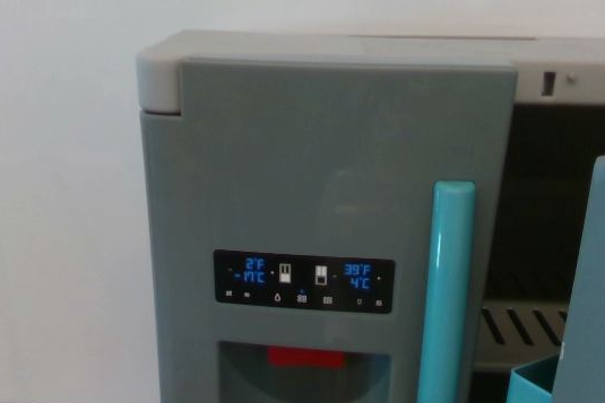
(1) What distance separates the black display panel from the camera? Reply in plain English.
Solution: 0.342 m from the camera.
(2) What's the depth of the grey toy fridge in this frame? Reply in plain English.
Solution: Roughly 0.314 m.
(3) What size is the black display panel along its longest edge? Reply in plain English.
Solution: It measures roughly 0.089 m.
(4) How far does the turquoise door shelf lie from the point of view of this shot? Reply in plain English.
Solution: 0.321 m, roughly.
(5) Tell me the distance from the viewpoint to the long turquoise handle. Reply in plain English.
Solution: The camera is 0.337 m from the long turquoise handle.
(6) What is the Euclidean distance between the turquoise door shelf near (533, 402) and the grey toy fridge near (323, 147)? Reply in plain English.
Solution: About 0.152 m, straight-line.
